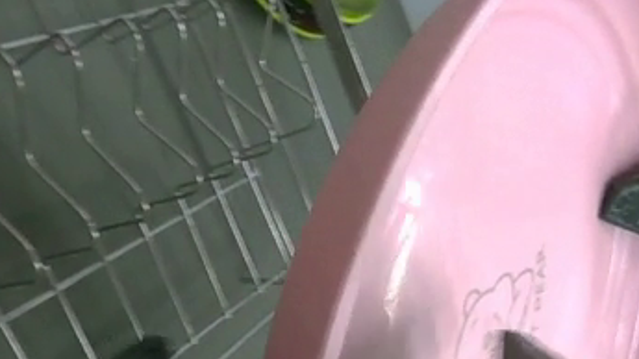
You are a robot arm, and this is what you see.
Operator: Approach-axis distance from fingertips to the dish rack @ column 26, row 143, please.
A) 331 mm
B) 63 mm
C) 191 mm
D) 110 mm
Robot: C) 191 mm
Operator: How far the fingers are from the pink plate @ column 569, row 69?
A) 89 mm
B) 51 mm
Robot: A) 89 mm
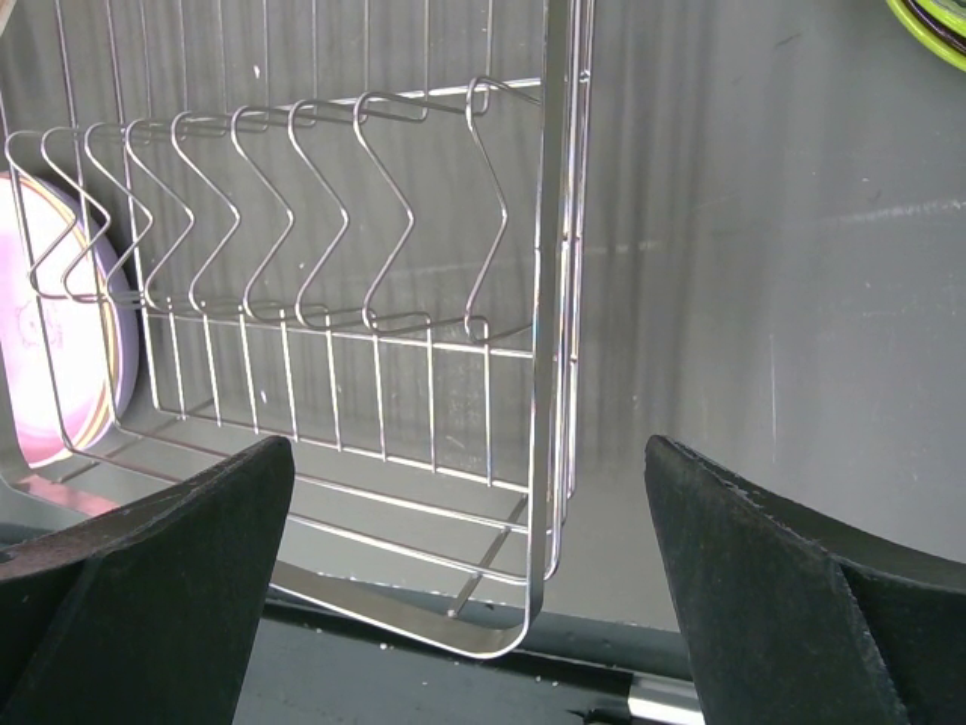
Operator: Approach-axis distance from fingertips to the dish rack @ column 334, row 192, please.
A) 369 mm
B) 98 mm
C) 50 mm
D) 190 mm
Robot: D) 190 mm
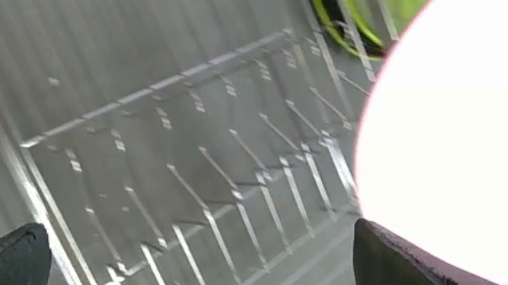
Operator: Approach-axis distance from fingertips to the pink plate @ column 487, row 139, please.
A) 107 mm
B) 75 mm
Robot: B) 75 mm
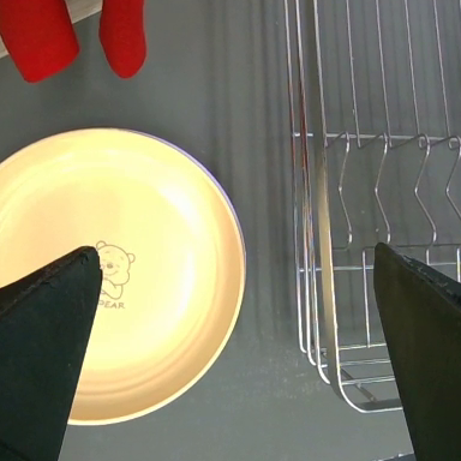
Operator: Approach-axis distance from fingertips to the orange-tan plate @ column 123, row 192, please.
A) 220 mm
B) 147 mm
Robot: B) 147 mm
